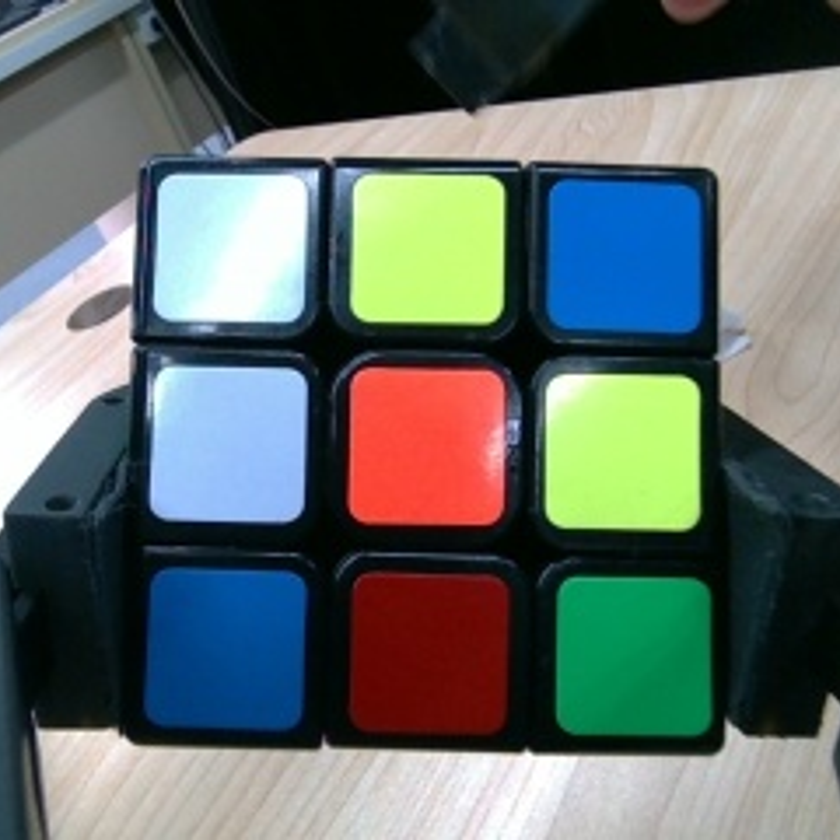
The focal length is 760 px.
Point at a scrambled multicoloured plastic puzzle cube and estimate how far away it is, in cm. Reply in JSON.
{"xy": [428, 561], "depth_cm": 8.0}
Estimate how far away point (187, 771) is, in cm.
21.1
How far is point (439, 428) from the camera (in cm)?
8.1
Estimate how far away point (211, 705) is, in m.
0.08
